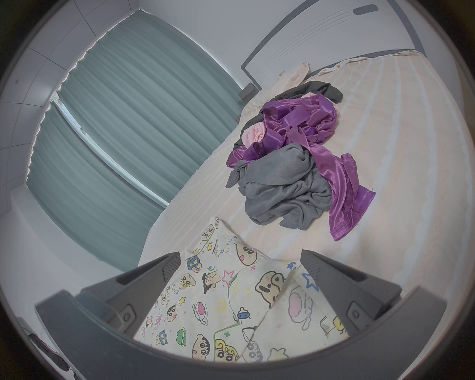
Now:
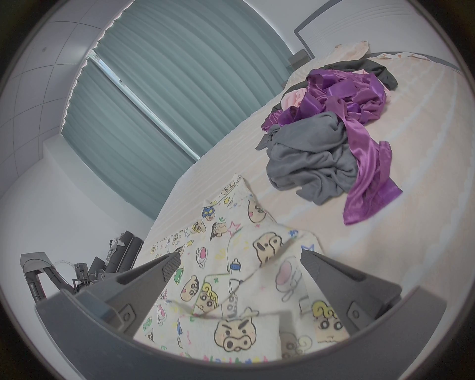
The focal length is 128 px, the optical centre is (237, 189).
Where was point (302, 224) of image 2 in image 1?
[295, 253]
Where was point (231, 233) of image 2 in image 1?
[227, 282]
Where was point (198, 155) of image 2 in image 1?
[166, 201]
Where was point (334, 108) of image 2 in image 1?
[297, 139]
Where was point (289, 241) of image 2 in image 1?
[290, 274]
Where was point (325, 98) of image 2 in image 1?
[284, 129]
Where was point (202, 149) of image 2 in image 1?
[169, 194]
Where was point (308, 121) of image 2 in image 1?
[276, 156]
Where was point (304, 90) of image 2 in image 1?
[262, 124]
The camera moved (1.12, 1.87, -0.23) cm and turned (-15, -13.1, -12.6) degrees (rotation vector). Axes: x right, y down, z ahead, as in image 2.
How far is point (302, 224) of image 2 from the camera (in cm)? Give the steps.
Match in image 1: (295, 253)
Lens distortion: too large to triangulate
Estimated depth ≈ 15.5 cm
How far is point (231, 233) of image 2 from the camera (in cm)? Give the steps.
Match in image 1: (227, 282)
Lens distortion: too large to triangulate
Estimated depth ≈ 19.7 cm
